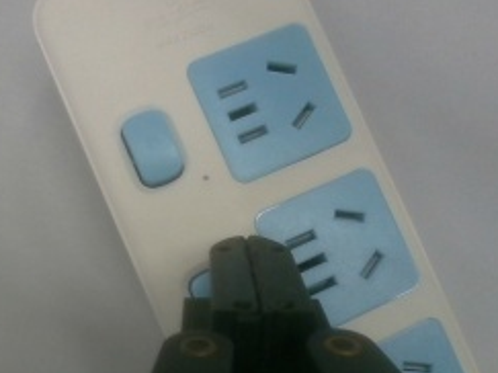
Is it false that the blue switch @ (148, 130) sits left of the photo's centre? no
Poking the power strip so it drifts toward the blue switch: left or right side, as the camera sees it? right
